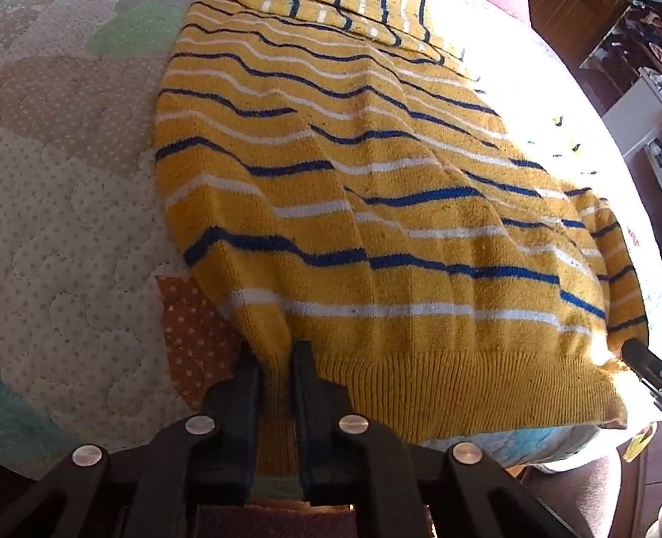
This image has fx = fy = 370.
Roughly how far is the spot at (493, 227) from the spot at (311, 475) in the actual scene in m? Roughly is fine.
Just about 0.14 m.
what depth is the yellow knit sweater @ (368, 189) at
Give it in m. Roughly is fine. Answer "n/a" if you can't see it.
0.17 m from the camera.
Point to the quilted bed cover, then give the depth in m. Answer "n/a" if you can't see it.
(27, 189), 0.10 m
Report the depth value at the spot at (295, 80). Give it in m. Roughly is fine.
Roughly 0.18 m from the viewpoint.
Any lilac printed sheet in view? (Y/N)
N
